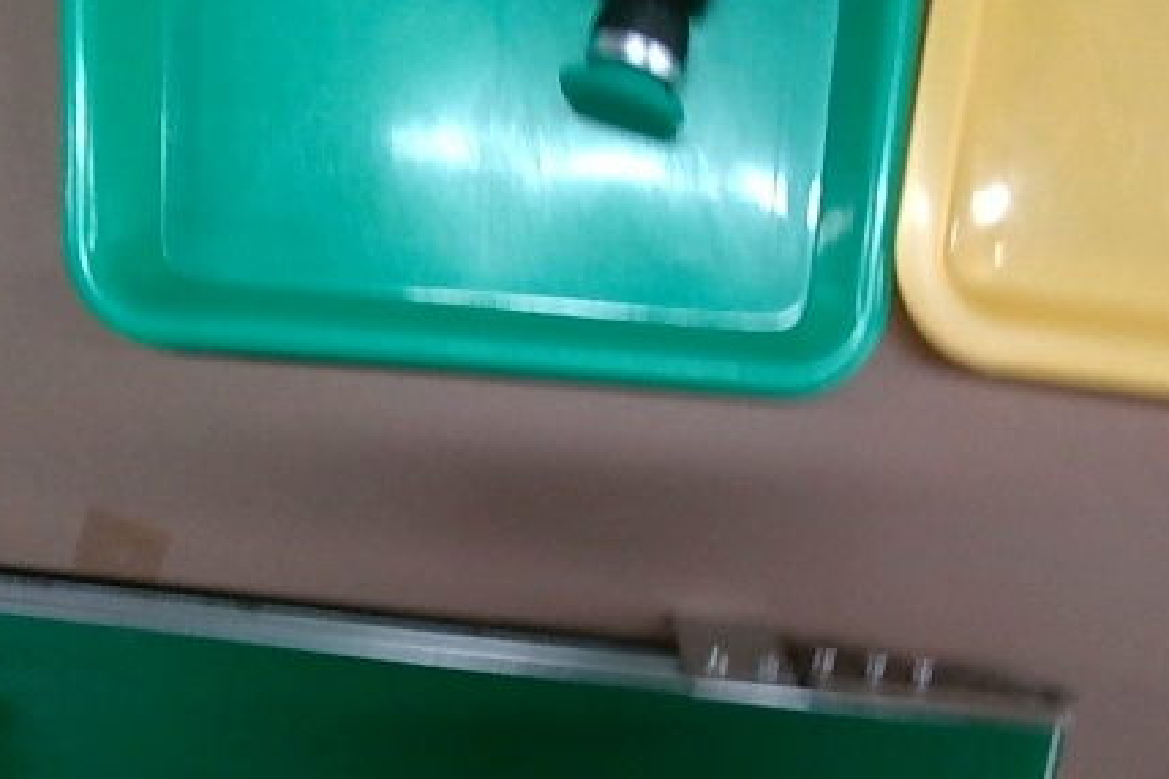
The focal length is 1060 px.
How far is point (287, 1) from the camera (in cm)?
32.9
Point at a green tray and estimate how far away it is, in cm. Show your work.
Pixel: (333, 162)
Edge pixels: (66, 128), (906, 128)
Apparent size = 906 - 66 = 840 px
Physical size ≈ 25.1 cm
Distance = focal length × physical size / apparent size = 1060 × 25.1 / 840 = 31.7 cm
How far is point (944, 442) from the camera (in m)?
0.35
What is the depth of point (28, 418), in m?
0.35
